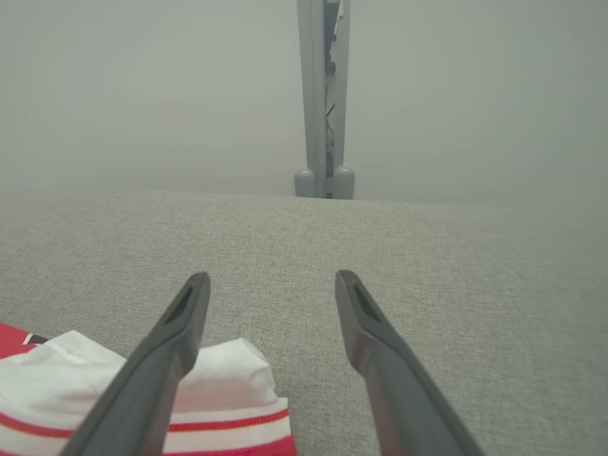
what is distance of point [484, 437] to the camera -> That's 14.4 centimetres.
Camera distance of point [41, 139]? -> It's roughly 65.9 centimetres from the lens.
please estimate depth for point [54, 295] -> The depth is 21.8 centimetres.
